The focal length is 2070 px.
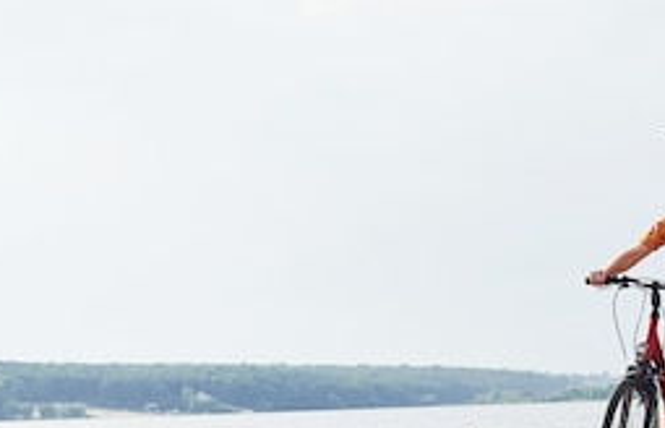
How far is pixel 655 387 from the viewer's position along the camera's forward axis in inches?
514

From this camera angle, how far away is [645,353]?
13017 millimetres

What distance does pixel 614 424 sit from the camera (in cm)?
1281

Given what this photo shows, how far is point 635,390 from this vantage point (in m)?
12.9
